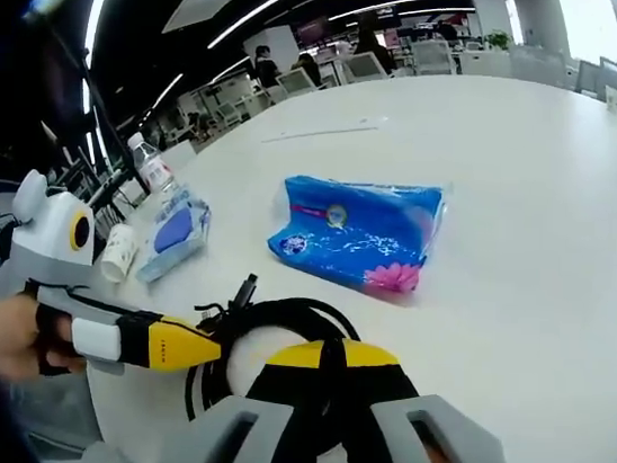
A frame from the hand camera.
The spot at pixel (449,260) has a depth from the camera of 0.134 m.
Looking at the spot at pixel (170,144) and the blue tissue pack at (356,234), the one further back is the spot at pixel (170,144).
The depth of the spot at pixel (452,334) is 0.101 m.
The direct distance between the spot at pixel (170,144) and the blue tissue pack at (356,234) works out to 6.097 m.
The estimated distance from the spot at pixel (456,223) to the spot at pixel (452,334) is 0.087 m.
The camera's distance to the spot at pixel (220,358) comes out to 0.136 m.
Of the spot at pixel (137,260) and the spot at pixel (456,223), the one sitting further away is the spot at pixel (137,260).
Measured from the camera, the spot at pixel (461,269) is 0.126 m away.
